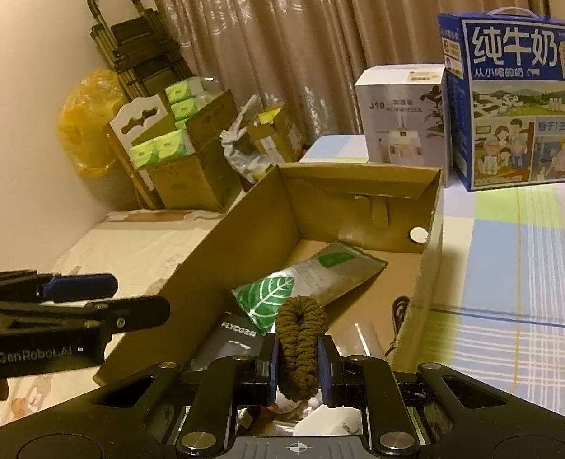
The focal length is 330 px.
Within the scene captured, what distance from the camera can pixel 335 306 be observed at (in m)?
0.389

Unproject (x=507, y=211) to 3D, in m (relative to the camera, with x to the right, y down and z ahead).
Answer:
(0.339, -0.035, 0.428)

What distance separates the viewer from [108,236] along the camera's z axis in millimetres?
1373

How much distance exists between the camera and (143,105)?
138.8 centimetres

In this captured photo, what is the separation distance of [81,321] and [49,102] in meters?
1.618

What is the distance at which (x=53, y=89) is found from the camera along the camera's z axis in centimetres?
121.7

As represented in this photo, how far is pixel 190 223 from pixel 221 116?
448 mm

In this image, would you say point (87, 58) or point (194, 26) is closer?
point (87, 58)

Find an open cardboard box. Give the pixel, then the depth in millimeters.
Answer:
[231, 260], 378 millimeters

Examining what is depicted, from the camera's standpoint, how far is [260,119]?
119.9 centimetres

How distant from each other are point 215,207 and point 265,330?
3.291 ft

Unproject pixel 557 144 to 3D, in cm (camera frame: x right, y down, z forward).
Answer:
(44.0, -15.2, 40.0)

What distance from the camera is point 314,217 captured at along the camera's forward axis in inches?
18.42

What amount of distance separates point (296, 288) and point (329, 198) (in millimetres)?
138

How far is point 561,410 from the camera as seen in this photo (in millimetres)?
198

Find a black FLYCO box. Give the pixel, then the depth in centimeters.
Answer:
[234, 335], 33.4 centimeters

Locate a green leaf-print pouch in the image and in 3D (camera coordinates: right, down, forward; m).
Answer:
[298, 278], at (0.017, 0.053, 0.359)

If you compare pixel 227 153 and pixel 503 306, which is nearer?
pixel 503 306

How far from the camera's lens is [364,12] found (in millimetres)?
1203

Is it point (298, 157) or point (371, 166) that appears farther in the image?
point (298, 157)
